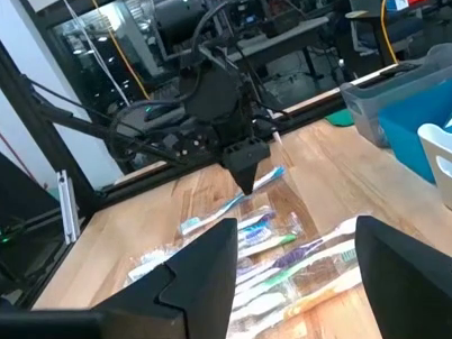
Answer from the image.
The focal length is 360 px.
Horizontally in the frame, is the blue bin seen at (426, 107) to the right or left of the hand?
right

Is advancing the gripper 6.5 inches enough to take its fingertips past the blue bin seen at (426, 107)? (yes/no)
No

